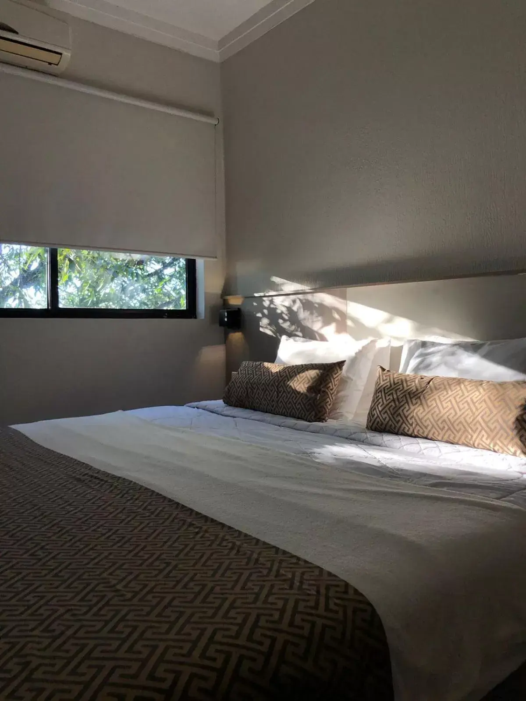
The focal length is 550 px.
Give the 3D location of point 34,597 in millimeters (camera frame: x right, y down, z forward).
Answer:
(-407, 441, 982)

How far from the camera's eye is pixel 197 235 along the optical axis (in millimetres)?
3969

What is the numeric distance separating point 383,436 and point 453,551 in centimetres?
98

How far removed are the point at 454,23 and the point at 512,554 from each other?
2398 millimetres

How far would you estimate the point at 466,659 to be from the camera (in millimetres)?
1067

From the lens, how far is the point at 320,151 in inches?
130

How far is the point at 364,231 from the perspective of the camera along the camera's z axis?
3051mm

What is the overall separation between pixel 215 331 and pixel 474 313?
83.1 inches

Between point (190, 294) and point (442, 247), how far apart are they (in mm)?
2047

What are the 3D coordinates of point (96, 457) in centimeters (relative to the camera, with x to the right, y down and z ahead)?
(-59, 38, 195)

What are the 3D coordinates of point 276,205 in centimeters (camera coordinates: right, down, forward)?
(9, -96, 364)

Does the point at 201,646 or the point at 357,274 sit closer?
the point at 201,646

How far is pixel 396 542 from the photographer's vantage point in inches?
45.8

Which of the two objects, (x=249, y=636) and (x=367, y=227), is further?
(x=367, y=227)

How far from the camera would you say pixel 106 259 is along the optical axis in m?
3.70

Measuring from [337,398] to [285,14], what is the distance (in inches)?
98.4

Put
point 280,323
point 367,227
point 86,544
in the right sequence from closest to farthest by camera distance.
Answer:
point 86,544 < point 367,227 < point 280,323

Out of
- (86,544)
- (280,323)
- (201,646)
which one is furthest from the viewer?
(280,323)

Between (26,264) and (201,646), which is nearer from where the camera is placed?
(201,646)

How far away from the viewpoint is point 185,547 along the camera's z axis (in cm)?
118

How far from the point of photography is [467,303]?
2.48 metres

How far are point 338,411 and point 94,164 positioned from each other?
2224 mm

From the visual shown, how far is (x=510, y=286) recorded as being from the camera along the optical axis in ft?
7.63
